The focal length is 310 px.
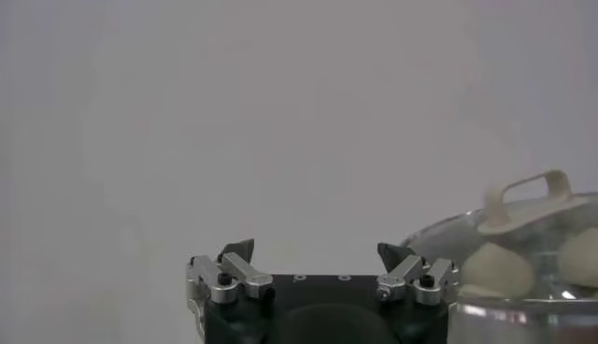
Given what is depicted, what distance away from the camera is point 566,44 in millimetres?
707

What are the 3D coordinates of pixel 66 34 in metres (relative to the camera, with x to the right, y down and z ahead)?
(-0.484, -0.288, 0.630)

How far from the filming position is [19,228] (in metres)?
0.60

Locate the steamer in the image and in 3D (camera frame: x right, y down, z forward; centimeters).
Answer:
[523, 322], at (16.1, 10.8, 22.0)

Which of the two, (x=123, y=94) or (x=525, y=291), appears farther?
(x=123, y=94)

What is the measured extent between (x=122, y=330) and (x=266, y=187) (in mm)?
401

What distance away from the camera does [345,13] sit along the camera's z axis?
666 mm

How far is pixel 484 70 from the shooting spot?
0.68 m

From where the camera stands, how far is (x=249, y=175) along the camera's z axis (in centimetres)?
63.9

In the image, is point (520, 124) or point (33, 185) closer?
point (33, 185)

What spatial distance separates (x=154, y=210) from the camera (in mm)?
624

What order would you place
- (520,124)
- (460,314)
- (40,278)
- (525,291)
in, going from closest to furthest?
(460,314) → (525,291) → (40,278) → (520,124)

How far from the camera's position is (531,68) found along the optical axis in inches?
27.45

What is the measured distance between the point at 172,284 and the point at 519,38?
926 mm

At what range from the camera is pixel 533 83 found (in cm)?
69.8

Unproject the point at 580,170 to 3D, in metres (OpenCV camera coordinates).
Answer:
(0.658, -0.006, 0.714)

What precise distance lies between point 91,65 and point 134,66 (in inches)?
3.41

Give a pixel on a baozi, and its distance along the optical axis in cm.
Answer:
(495, 270), 34.2 cm

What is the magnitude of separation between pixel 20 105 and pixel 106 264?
36.3cm
